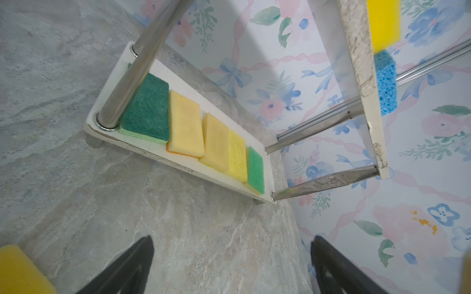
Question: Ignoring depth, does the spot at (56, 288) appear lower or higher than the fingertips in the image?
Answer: lower

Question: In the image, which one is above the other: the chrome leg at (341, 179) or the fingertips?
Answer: the chrome leg at (341, 179)

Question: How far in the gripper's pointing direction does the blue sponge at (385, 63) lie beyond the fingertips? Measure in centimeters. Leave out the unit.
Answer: 10.7

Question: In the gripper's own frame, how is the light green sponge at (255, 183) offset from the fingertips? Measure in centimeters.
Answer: right: 6.8, then down: 17.8, then forward: 29.1

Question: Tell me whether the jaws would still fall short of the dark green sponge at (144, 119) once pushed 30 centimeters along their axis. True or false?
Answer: false

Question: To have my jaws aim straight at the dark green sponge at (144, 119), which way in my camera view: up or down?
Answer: up

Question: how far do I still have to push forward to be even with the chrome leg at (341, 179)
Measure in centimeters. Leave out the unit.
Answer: 27.9

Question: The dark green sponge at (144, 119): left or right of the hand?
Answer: left

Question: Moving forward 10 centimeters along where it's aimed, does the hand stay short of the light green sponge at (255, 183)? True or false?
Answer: true

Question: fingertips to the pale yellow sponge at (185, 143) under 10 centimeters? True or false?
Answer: false

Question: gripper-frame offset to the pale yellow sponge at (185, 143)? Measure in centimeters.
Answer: left: 8.0, then down: 3.4, then forward: 21.1

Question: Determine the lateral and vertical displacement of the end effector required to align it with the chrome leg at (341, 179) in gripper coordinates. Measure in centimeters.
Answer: right: 28.2, then down: 15.9

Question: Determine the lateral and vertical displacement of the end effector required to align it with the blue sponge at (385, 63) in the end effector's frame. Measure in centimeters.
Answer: right: 14.4, then up: 8.7

